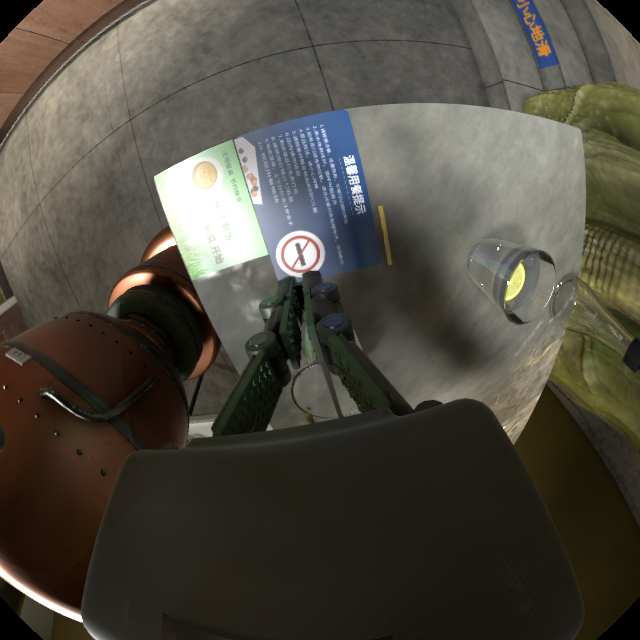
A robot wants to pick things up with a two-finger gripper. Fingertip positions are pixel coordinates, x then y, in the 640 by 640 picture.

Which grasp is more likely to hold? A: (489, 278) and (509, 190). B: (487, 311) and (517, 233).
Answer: B

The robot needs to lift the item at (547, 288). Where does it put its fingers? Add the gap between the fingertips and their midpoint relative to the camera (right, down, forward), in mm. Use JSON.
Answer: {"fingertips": [[482, 303], [515, 234]], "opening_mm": 90, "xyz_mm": [204, -57, 235]}

